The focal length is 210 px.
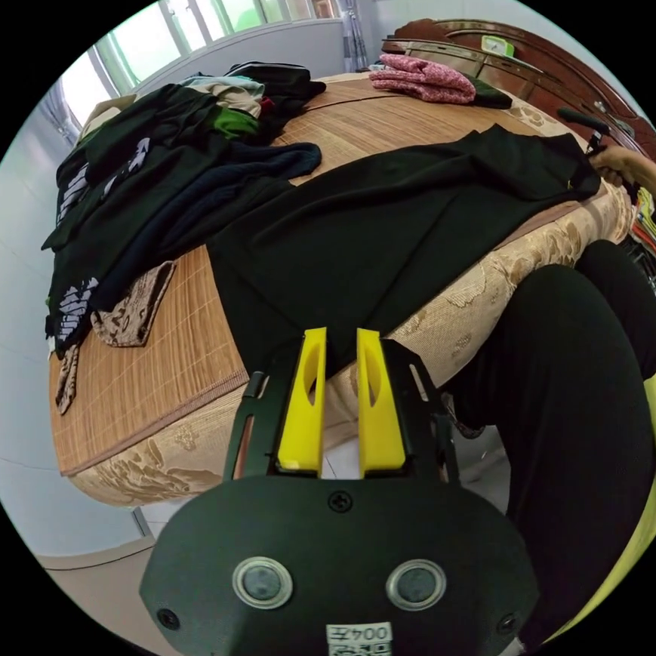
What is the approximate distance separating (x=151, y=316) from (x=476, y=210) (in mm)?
717

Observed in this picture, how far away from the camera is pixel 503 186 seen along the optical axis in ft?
1.068

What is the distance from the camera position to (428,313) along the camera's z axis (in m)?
0.282

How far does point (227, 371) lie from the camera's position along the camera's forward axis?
0.297 metres

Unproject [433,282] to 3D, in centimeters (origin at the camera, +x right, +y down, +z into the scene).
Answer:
(15.6, -6.8, 28.8)

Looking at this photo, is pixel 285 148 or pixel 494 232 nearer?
pixel 494 232

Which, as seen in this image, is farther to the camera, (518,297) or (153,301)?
(153,301)

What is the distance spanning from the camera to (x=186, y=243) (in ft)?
1.369

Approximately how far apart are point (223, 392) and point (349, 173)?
1.576ft

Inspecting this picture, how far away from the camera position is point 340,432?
14.45 inches

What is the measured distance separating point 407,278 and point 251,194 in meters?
0.389

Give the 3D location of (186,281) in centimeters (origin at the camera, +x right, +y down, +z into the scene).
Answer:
(-30.4, -10.1, 39.8)

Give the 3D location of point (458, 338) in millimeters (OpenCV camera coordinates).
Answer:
(207, 15, 299)

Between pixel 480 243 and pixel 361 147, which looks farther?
pixel 361 147

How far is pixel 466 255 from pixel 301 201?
0.314m

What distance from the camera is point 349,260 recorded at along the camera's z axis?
31.3 centimetres

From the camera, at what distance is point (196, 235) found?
41.0cm

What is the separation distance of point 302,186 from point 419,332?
36.1 centimetres

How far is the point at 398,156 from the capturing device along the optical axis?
0.382 meters

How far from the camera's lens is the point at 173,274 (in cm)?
42.4

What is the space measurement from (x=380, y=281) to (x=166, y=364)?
0.403m
